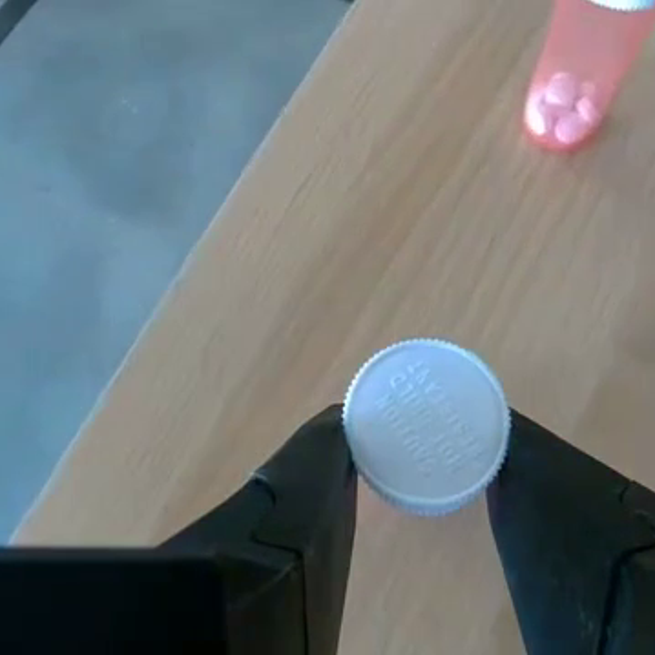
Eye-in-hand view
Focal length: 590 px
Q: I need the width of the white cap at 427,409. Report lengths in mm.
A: Around 26 mm.
